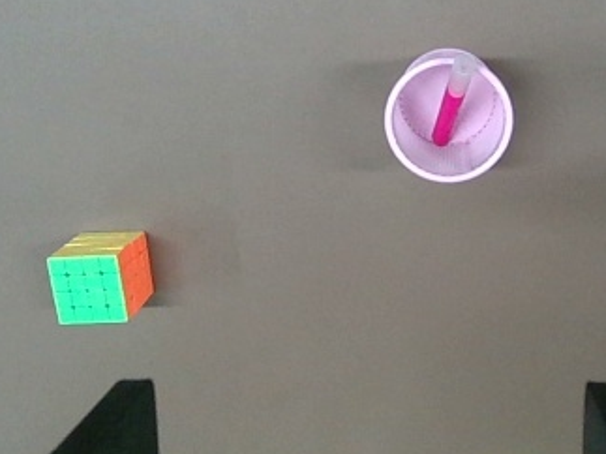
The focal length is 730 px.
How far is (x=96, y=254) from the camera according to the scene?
2.082 ft

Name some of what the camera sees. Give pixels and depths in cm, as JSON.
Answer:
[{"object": "pink marker", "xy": [451, 111], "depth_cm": 53.3}]

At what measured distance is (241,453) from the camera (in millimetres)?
738

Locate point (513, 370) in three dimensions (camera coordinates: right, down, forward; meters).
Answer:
(0.192, 0.131, 0.660)

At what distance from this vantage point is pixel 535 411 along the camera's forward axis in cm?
67.0

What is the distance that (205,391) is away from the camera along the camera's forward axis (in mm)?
722

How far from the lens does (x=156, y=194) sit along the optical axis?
663mm

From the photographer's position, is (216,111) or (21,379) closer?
(216,111)

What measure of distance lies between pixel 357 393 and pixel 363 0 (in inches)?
14.05

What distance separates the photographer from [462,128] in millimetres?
585

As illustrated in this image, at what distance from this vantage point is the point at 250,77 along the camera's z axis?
2.009ft

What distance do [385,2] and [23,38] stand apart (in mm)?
305

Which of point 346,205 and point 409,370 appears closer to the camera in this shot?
point 346,205

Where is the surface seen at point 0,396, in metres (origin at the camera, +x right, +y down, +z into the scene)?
(-0.282, 0.158, 0.760)

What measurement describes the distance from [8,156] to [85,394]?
236mm

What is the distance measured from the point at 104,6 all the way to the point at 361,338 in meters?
0.362

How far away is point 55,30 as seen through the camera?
2.059 feet

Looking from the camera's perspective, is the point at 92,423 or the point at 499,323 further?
the point at 499,323
